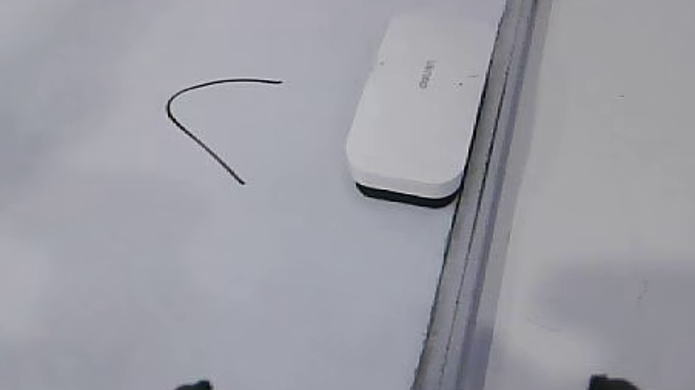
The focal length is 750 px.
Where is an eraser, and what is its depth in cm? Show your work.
Location: (424, 105)
Endpoints: (367, 79), (478, 106)
Size in the image = sqrt((478 - 367)^2 + (106 - 79)^2) = 114 px
Actual size: about 6.9 cm
Depth = focal length * actual size / size in the image = 750 * 6.9 / 114 = 45.4 cm
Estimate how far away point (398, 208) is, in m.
0.407
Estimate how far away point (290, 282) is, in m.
0.376
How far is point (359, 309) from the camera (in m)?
0.367
